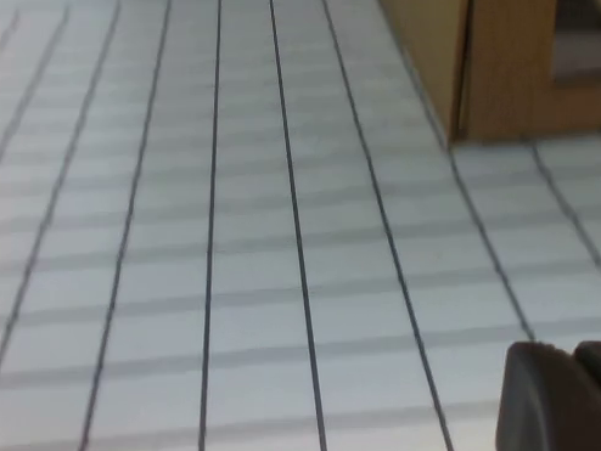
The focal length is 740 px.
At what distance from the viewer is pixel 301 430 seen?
0.996 ft

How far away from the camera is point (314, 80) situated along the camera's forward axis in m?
0.57

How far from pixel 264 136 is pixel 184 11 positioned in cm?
27.2

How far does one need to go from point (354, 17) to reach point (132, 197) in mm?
310

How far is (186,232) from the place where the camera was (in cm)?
42.4

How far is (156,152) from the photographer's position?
1.648 feet

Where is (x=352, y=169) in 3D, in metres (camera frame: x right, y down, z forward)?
(0.032, -0.035, 0.462)

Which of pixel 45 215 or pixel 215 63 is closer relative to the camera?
pixel 45 215

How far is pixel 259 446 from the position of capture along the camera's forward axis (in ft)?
0.98

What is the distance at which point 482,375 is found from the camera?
320mm

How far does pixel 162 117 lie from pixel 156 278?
0.616 feet

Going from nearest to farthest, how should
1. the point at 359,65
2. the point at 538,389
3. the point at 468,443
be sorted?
the point at 538,389, the point at 468,443, the point at 359,65

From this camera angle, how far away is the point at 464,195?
16.92 inches

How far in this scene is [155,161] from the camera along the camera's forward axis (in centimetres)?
49.2

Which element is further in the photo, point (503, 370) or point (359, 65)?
point (359, 65)

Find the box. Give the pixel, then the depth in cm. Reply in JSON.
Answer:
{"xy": [503, 50], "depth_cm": 43.3}

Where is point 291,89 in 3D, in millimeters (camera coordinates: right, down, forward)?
(-7, -103, 561)

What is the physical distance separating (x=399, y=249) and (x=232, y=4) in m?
0.42
